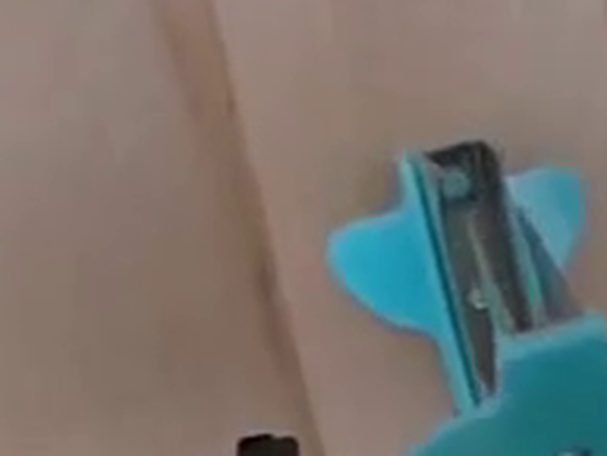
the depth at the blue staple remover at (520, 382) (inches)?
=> 3.4
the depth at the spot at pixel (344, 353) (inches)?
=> 5.1
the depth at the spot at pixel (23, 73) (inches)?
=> 4.9
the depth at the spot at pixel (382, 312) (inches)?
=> 4.9
